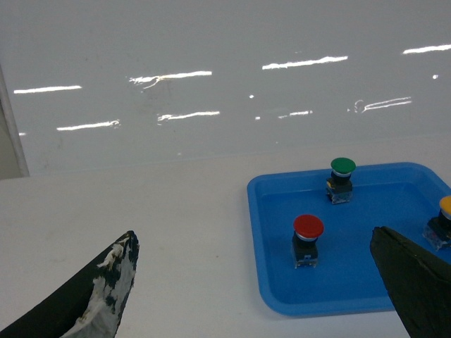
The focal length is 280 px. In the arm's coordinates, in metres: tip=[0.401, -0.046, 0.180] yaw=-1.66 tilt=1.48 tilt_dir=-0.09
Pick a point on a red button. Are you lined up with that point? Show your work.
Red button: at (307, 225)
Spot straight below the gripper: below the image
Error right in the image ~ 0.076 m
Error up in the image ~ 0.186 m
Image right, in the arm's axes = (cos(yaw), sin(yaw)) = (cos(-1.66), sin(-1.66)) = (-0.089, -0.996)
Image up, in the arm's axes = (-sin(yaw), cos(yaw)) = (0.996, -0.089)
Move = error right * image right + error up * image up = 0.076 * (-0.089, -0.996) + 0.186 * (0.996, -0.089) = (0.178, -0.092) m
Goal = tip + move = (0.401, -0.046) + (0.178, -0.092) = (0.579, -0.138) m
Distance to move = sqrt(0.178**2 + (-0.092)**2) = 0.200 m
Lined up (within 0.02 m)? 0.200 >= 0.02, so no
